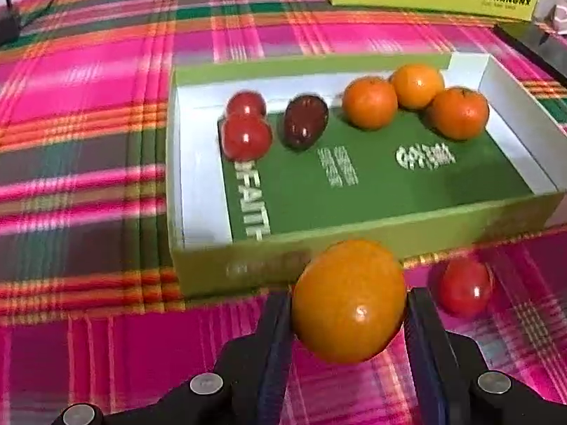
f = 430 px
Report the depth value at the red tomato at <467, 280>. Reply in plain English.
=> Roughly 19.3 centimetres.
The orange at <349, 296>: how wide? Reply in plain English.
=> Close to 3.0 centimetres.
What's the distance to the orange at <349, 296> from the camera position? Reply in plain English.
=> It's roughly 10.7 centimetres from the lens.
The green box at <213, 258> or the brown date: which one is nearer the camera? Reply in plain English.
=> The green box is closer.
